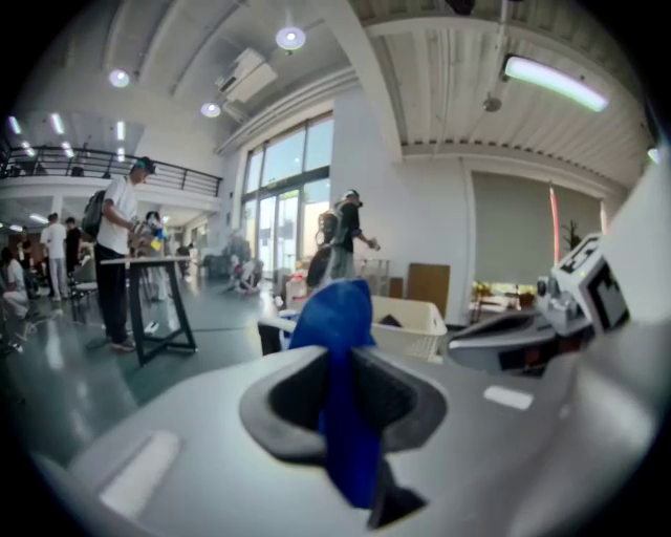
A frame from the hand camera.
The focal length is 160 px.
Input: Distance from camera to the spot at pixel column 399, row 287: does it exceed 4 m? (Y/N)
Output: N.
Input: Which is closer to where the photo was taken from, the spot at pixel column 236, row 237 or the spot at pixel column 340, row 190? Answer in a sentence.
Output: Of the spot at pixel column 236, row 237 and the spot at pixel column 340, row 190, the lower depth value goes to the spot at pixel column 340, row 190.
Input: What's the camera's distance to the spot at pixel column 271, row 313 (m)? Answer in a sentence.
Output: From where the picture was taken, the spot at pixel column 271, row 313 is about 1.97 m away.
Input: Is it the case that the spot at pixel column 263, row 250 is closer to the camera than the spot at pixel column 466, row 299? (Y/N)
Output: N.
Input: Say the depth of the spot at pixel column 425, row 250. Report lengths in m. Answer in a sentence.
Output: The camera's distance to the spot at pixel column 425, row 250 comes out to 2.15 m.
